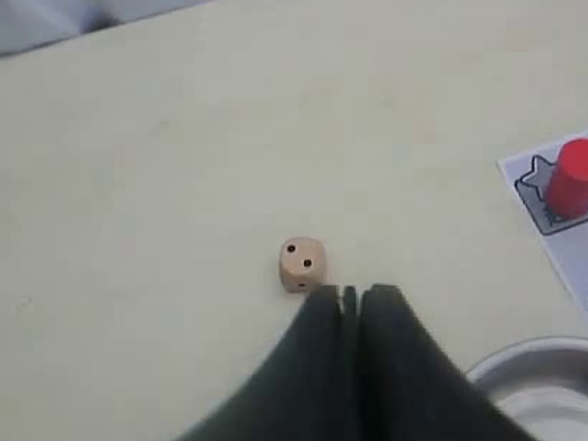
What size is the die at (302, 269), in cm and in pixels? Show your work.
Real size ≈ 3.8 cm
Edge pixels: (302, 237), (302, 291)
Size in pixels = 291 - 237 = 54 px
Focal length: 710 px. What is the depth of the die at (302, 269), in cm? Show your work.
Distance = focal length * real size / size in pixels = 710 * 3.8 / 54 = 50.0 cm
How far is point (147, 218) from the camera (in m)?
0.533
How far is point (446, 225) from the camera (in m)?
0.520
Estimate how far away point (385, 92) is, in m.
0.582
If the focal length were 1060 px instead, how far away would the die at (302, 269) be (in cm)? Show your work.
Distance = focal length * real size / size in pixels = 1060 * 3.8 / 54 = 74.6 cm
